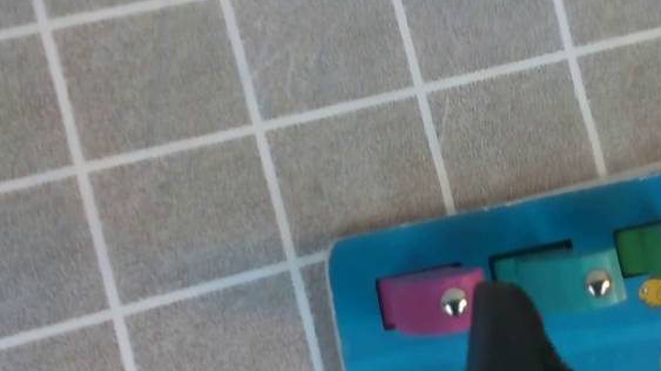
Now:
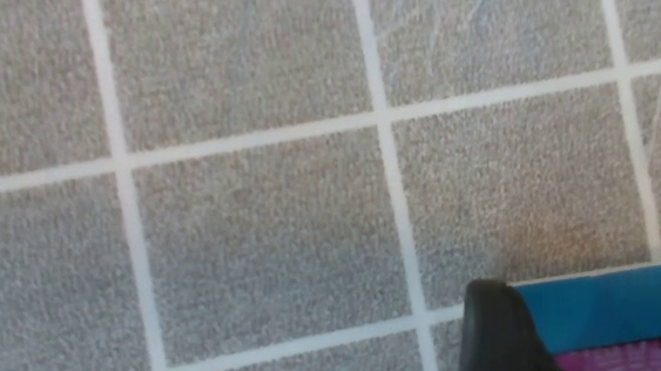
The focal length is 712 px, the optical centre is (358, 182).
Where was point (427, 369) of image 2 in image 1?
[299, 296]
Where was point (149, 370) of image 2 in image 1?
[108, 308]
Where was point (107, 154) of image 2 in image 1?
[70, 163]
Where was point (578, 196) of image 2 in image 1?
[394, 174]
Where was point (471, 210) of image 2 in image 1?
[323, 188]
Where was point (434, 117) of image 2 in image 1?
[294, 126]
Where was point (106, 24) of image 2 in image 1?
[64, 75]
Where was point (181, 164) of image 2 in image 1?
[121, 168]
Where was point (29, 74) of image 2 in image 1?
[15, 112]
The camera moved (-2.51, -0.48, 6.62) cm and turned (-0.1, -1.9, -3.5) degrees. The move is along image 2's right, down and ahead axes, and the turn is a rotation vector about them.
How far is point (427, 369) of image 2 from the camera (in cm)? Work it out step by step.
Same point in image 1: (299, 296)
Lens distortion: small
With the camera's turn undone = (299, 296) rotated by (0.1, 1.9, 3.5) degrees = (316, 291)
Shift in x = 316 - 427 = -111 px
Pixels from centre = 316 - 358 = -42 px
Depth = (focal length * move right - pixels from centre * move ahead) / shift = (712 * (-2.51) - (-42) * 6.62) / (-111) = (-1787.12 - (-278.04)) / (-111) = -1509.08 / (-111) = 13.6 cm
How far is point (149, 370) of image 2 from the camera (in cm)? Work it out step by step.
Same point in image 1: (108, 308)
Lens distortion: small
With the camera's turn undone = (108, 308) rotated by (0.1, 1.9, 3.5) degrees = (127, 291)
Shift in y = 291 - 370 = -79 px
Pixels from centre = 291 - 182 = 109 px
Depth = (focal length * move down - pixels from centre * move ahead) / shift = (712 * (-0.48) - 109 * 6.62) / (-79) = (-341.76 - 721.58) / (-79) = -1063.34 / (-79) = 13.5 cm
